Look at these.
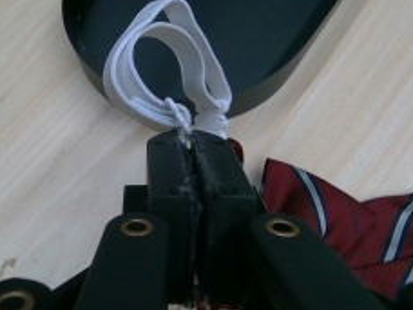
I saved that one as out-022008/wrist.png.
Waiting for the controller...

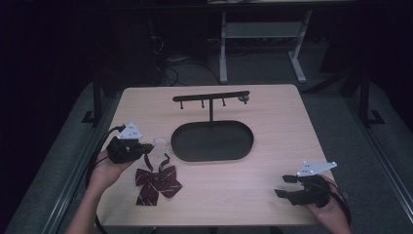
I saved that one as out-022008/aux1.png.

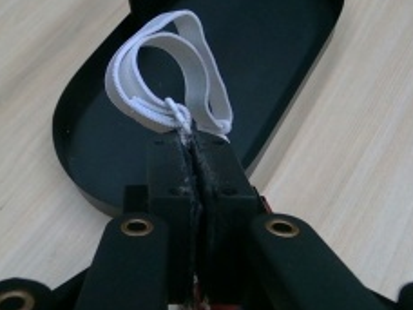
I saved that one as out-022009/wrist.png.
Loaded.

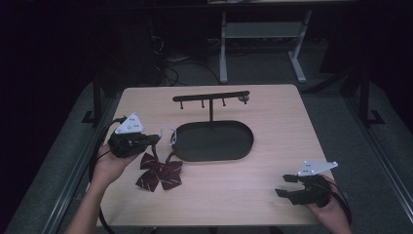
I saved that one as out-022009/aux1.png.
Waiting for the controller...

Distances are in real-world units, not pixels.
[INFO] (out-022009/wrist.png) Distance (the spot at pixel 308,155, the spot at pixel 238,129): 5.4 cm
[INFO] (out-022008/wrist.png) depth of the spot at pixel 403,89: 24.5 cm
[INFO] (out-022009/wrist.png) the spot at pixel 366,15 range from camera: 36.5 cm
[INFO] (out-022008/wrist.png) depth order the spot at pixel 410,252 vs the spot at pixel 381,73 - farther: the spot at pixel 381,73
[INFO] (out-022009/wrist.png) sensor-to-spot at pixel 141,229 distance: 7.3 cm
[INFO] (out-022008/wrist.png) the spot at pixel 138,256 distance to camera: 6.4 cm
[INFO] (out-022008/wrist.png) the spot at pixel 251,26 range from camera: 25.9 cm
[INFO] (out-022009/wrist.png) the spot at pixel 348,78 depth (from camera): 33.0 cm
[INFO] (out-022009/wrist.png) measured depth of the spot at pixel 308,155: 29.6 cm
